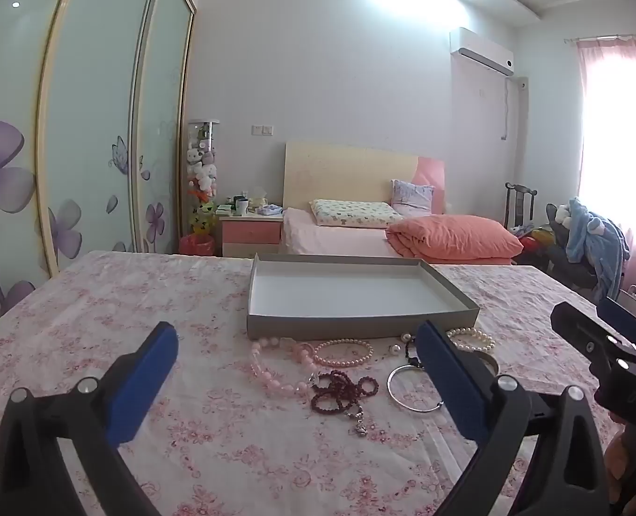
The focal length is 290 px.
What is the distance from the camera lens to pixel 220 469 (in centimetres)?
16.5

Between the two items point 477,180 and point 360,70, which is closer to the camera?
point 360,70

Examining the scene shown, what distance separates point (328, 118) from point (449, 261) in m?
1.58

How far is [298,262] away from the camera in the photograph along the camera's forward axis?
52.2 cm

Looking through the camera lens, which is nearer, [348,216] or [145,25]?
[145,25]

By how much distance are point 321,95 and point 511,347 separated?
235.3 centimetres

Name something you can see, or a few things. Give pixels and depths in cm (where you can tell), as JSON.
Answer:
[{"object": "empty grey box lid", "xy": [361, 316]}, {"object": "orange quilt", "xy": [454, 234], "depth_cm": 135.0}, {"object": "pink bead bracelet", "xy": [274, 368]}, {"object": "pink nightstand", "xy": [251, 232], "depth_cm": 207.6}, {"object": "thin silver bangle", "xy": [414, 389]}, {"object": "small pink pearl bracelet", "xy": [343, 352]}]

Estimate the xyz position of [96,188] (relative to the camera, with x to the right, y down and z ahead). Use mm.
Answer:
(-988, -305, 980)

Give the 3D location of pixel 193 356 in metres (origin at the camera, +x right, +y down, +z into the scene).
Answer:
(-0.135, 0.111, 0.282)

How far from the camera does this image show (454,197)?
2670 millimetres

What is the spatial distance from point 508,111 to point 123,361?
369.5 centimetres

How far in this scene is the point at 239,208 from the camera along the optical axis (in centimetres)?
209.4

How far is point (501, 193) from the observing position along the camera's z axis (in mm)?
2771

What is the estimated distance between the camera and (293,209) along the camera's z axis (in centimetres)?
234.1

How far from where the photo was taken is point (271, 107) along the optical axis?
2110 millimetres

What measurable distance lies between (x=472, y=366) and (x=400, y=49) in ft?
9.48

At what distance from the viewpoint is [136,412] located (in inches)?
2.54

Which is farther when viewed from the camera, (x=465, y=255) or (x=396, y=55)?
(x=396, y=55)
